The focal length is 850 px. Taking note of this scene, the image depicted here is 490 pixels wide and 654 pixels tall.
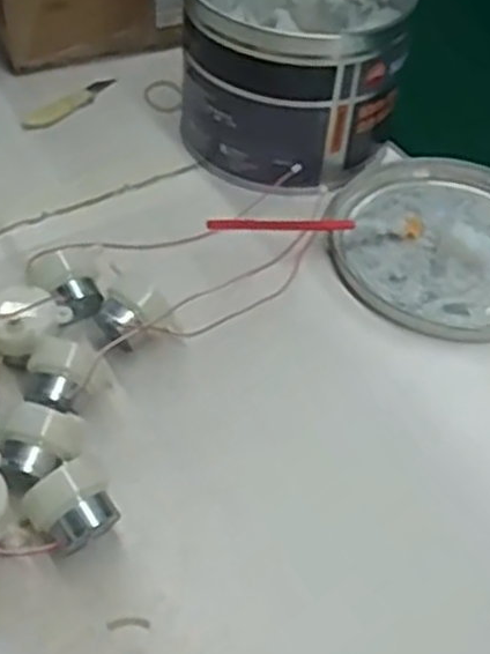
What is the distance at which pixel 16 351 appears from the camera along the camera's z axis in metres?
0.38

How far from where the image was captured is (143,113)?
535 millimetres

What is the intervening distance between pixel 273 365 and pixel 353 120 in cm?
14.9

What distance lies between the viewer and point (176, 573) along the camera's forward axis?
0.33 m

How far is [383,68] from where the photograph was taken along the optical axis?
0.44m

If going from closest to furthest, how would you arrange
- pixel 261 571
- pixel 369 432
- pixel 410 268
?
1. pixel 261 571
2. pixel 369 432
3. pixel 410 268

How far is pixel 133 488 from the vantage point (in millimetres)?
353

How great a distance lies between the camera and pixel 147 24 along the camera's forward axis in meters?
0.56

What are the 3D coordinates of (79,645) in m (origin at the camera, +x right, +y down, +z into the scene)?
(-0.058, 0.112, 0.315)

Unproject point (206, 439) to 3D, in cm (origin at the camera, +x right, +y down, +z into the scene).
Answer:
(-1.7, 4.8, 37.3)

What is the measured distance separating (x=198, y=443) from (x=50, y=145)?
0.23 meters

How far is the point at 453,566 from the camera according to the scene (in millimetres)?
344

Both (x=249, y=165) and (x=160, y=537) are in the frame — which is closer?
(x=160, y=537)

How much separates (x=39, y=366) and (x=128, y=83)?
0.26 metres

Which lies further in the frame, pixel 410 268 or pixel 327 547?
pixel 410 268

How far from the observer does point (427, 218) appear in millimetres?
474

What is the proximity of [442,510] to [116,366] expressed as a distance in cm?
15.5

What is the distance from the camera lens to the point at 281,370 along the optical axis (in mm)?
399

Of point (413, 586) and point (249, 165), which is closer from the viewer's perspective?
point (413, 586)

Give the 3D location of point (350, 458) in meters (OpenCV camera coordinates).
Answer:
(0.046, 0.056, 0.375)

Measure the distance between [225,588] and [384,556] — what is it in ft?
0.21

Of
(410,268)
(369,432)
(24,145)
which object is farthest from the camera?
(24,145)

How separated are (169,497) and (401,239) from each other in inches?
7.66
